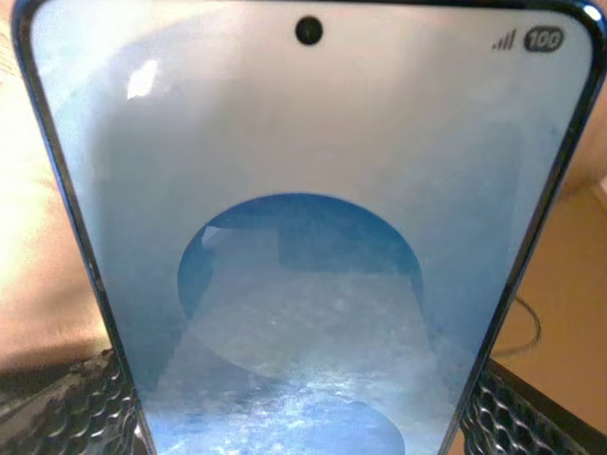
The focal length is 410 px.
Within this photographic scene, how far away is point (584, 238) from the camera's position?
0.786m

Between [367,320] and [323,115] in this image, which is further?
[367,320]

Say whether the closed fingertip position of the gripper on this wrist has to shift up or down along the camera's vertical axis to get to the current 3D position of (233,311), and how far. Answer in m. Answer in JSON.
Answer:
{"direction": "up", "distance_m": 0.018}

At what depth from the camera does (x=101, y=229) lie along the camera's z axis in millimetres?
69

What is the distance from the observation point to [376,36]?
51 millimetres

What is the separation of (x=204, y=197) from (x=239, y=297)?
21 millimetres

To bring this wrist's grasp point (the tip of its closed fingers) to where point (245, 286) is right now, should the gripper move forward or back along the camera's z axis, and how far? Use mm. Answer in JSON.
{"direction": "back", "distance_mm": 21}

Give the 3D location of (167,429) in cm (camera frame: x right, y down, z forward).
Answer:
(-3.3, 4.9, 9.8)

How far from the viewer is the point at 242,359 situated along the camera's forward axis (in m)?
0.085

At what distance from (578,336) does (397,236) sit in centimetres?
87.7

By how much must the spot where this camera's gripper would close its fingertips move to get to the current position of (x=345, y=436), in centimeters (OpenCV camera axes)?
(1.0, 1.6, 0.3)

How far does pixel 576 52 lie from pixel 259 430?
9.5 centimetres

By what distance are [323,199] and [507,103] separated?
2.9cm

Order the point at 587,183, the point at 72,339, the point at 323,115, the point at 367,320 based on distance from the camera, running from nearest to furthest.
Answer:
the point at 323,115, the point at 367,320, the point at 72,339, the point at 587,183

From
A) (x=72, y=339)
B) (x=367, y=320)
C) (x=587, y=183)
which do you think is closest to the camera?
(x=367, y=320)

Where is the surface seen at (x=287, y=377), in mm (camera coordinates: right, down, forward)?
(-3, 32, 87)

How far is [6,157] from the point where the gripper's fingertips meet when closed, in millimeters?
136

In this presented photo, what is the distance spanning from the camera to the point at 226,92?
0.056 metres

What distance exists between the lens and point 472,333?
78mm

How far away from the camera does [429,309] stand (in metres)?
0.076

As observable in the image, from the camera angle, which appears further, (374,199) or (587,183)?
(587,183)

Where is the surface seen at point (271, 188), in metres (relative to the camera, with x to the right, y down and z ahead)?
(-0.005, -0.006, 0.063)

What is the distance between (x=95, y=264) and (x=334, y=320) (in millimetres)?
44

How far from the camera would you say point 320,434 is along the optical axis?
0.320ft

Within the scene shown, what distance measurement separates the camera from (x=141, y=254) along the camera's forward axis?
2.80 inches

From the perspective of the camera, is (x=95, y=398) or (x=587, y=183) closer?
(x=95, y=398)

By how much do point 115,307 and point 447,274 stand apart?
6.2 cm
